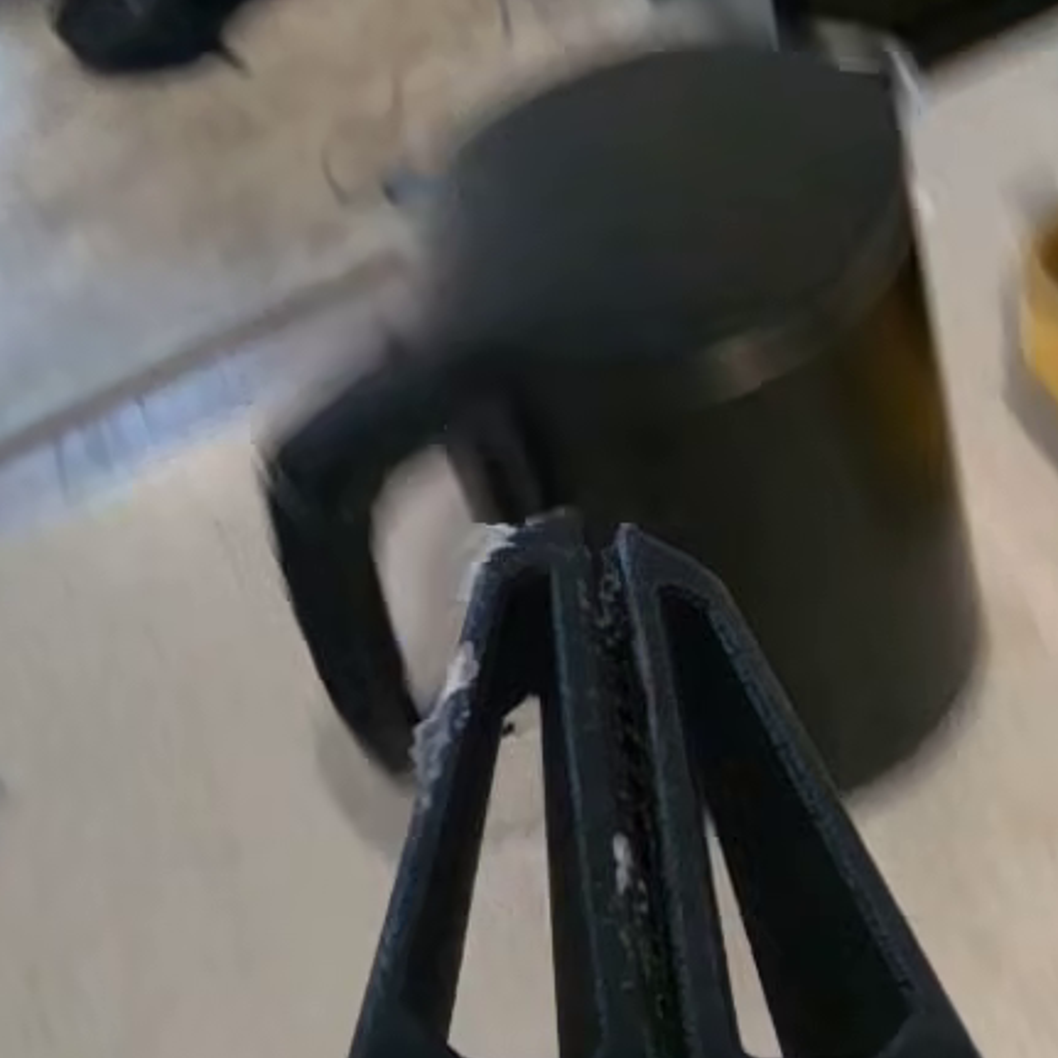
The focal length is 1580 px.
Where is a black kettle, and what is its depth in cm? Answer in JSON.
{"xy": [659, 371], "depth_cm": 33.9}
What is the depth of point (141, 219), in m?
2.304
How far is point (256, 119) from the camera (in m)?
2.367
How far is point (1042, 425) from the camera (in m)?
0.534
